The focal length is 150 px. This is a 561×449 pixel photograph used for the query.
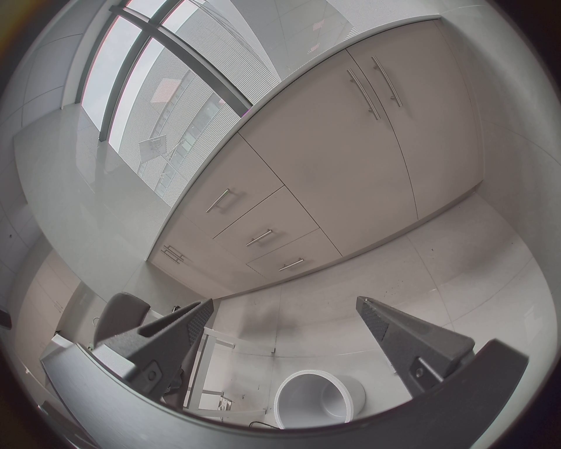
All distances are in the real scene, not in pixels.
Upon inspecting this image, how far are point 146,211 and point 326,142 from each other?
1508 millimetres

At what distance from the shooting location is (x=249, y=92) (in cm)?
64.9

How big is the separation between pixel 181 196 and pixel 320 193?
1.791 feet

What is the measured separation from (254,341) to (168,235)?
31.65 inches

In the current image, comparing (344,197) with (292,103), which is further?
(344,197)

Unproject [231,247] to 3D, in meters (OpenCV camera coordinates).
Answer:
(-0.237, 0.110, 0.711)

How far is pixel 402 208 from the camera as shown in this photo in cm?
47.4

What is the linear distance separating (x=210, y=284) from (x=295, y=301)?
63.8 centimetres

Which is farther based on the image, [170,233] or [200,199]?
[170,233]

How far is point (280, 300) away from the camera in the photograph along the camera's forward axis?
893 mm

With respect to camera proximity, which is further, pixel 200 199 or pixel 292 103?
pixel 200 199

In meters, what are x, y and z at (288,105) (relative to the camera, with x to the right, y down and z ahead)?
(0.021, -0.311, 0.331)

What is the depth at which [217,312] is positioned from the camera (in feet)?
4.09

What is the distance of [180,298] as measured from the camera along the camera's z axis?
1.04m

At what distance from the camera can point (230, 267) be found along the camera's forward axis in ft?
2.71

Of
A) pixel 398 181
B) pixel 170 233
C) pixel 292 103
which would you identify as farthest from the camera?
pixel 170 233

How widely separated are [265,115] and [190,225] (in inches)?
22.28

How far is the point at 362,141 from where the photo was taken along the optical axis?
36.4 cm

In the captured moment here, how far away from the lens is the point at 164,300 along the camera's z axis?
92.1 centimetres

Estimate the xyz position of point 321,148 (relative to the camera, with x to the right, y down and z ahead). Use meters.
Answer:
(0.118, -0.216, 0.396)

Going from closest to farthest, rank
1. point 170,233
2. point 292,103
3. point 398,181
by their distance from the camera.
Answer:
point 292,103
point 398,181
point 170,233

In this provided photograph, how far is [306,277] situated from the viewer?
88.6 centimetres

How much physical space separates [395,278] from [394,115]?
1.979 feet
